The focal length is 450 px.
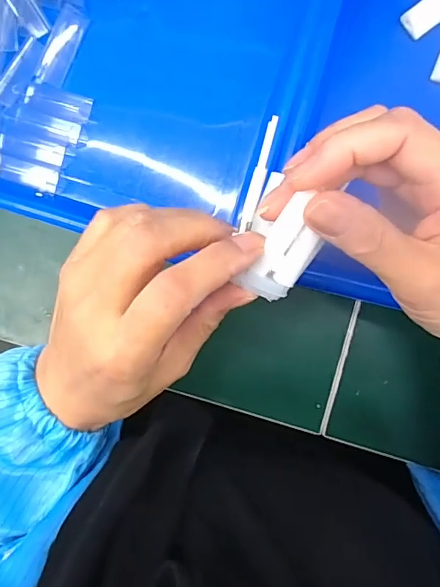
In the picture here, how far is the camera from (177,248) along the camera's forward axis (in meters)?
0.189

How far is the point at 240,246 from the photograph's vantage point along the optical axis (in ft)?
0.619

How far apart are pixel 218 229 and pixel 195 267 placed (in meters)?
0.032

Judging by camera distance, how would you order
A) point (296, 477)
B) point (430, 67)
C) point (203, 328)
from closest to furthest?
point (203, 328), point (296, 477), point (430, 67)

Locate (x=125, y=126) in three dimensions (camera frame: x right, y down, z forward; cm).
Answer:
(-7.1, -12.5, 32.7)

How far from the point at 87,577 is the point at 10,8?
347 mm

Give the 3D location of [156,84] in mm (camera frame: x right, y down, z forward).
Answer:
(-48, -156, 324)

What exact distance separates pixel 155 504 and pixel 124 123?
0.255 m

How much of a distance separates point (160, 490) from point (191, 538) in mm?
24

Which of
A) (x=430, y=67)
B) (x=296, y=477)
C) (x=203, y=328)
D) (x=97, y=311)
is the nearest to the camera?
(x=97, y=311)

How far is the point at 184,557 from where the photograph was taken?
0.187 meters

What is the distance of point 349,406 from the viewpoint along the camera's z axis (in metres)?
0.332

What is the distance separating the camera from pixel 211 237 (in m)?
0.198

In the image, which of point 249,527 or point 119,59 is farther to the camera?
point 119,59

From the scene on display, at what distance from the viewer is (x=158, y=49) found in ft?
1.049

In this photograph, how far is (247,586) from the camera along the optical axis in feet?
0.603

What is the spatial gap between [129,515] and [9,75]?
304 mm

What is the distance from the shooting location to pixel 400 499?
0.249 metres

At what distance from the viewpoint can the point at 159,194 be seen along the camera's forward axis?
0.329 metres

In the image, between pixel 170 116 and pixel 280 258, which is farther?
pixel 170 116

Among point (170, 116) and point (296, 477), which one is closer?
point (296, 477)

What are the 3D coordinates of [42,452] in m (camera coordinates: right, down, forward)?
(-0.095, 0.084, 0.243)

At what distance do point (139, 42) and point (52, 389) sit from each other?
0.251m
